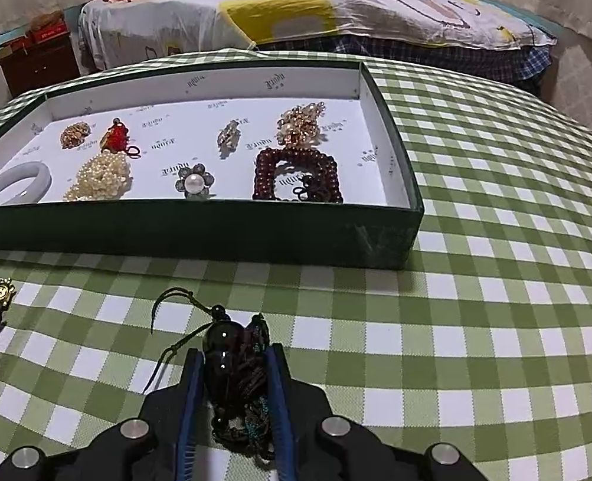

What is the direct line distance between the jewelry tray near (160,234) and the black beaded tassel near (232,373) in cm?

They're about 7.9 cm apart.

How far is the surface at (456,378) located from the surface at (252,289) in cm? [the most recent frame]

The distance is about 9.3 cm.

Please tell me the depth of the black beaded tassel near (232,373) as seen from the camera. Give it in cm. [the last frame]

The depth is 10.2 cm.

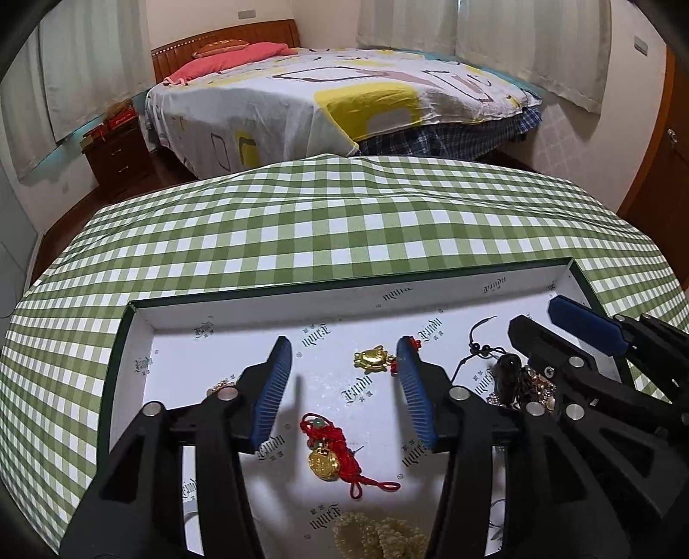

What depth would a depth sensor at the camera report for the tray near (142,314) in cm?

The camera is 14.3 cm from the tray near (142,314).

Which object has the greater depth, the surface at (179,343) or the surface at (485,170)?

The surface at (485,170) is more distant.

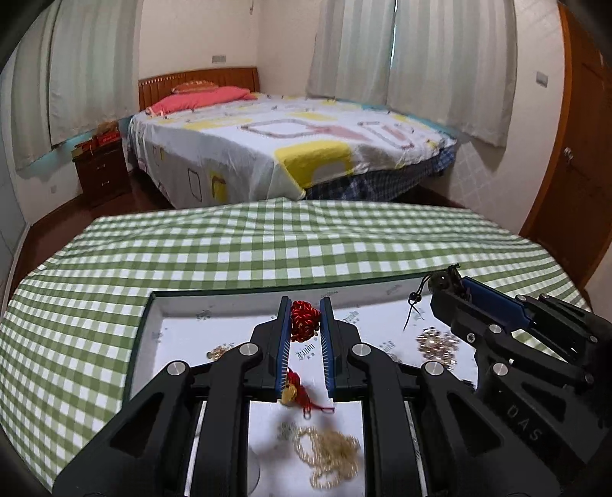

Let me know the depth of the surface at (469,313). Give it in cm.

Around 10.0 cm.

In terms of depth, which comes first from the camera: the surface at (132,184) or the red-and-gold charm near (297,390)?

The red-and-gold charm near (297,390) sits closer.

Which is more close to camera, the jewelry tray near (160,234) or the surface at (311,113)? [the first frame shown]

The jewelry tray near (160,234), it seems.

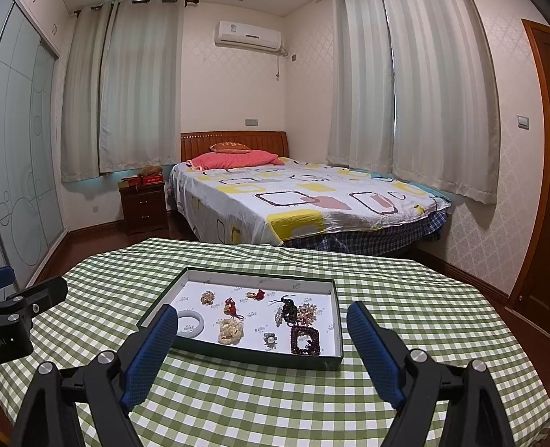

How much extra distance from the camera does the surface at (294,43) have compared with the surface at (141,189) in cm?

It's 50.0 cm farther away.

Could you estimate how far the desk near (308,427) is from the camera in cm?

21.3 cm.

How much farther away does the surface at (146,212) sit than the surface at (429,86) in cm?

Something like 86.4 cm.

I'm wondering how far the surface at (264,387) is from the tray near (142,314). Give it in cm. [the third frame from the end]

They're about 12.8 cm apart.

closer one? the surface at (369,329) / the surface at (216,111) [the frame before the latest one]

The surface at (369,329), I think.

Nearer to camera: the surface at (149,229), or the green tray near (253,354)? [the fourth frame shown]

Closer: the green tray near (253,354)

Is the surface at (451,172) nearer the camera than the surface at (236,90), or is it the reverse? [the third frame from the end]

Should be the surface at (451,172).

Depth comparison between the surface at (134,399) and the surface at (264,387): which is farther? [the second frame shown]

The surface at (134,399) sits farther back.

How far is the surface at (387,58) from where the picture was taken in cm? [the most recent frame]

It's 150.1 cm away.

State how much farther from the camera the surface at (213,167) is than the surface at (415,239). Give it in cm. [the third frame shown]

The surface at (213,167) sits 23.5 cm further back.

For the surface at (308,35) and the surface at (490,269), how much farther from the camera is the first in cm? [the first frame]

by 41.1 cm

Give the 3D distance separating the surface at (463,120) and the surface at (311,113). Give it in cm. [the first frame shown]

Roughly 15.6 cm.

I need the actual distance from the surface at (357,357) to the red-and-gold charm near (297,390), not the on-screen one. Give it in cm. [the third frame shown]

Just about 11.2 cm.

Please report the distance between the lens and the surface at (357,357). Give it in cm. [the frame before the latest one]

Depth: 7.3 cm.

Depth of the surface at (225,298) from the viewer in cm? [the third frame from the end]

About 14.2 cm.

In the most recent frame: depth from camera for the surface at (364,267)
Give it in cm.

The depth is 64.1 cm.

